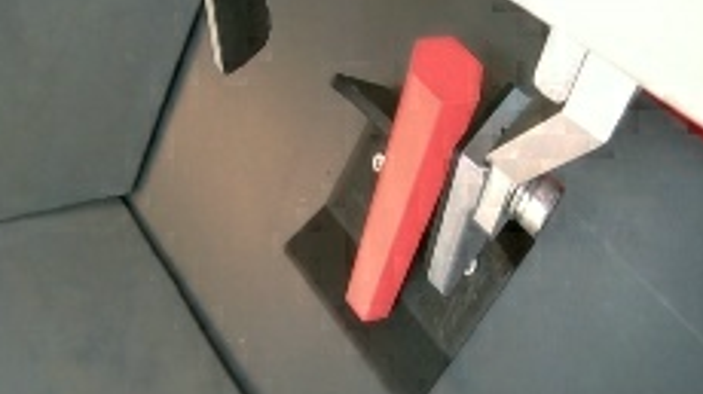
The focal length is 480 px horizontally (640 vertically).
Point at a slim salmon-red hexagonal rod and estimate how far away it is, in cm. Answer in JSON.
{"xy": [441, 93], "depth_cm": 19.0}
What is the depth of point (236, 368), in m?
0.42
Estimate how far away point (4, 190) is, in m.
0.45
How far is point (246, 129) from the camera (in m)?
0.39
